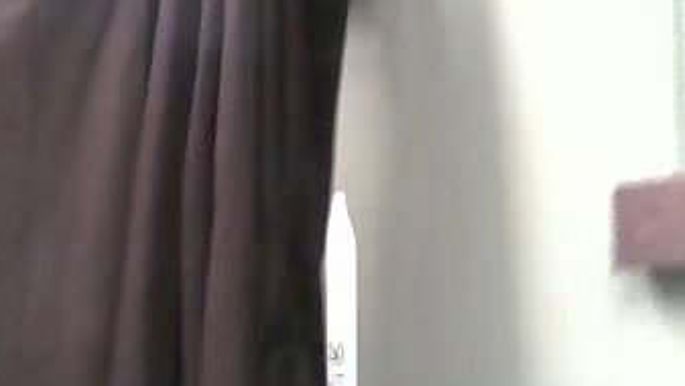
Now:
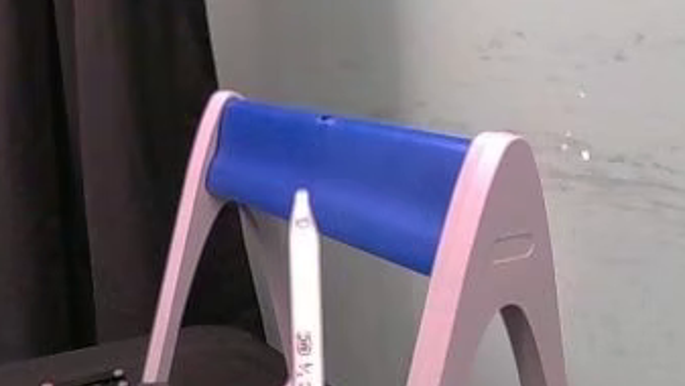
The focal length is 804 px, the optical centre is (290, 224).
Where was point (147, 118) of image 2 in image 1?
out of view
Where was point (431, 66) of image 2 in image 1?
out of view
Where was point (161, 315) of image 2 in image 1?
out of view
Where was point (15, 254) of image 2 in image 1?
out of view
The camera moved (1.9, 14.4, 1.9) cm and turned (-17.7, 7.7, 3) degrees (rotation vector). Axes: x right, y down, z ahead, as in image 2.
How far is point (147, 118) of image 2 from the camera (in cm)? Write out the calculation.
In image 1: out of view, so can't triangulate
Estimated depth ≈ 100.3 cm
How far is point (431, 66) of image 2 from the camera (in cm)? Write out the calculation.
In image 1: out of view, so can't triangulate
Estimated depth ≈ 95.4 cm
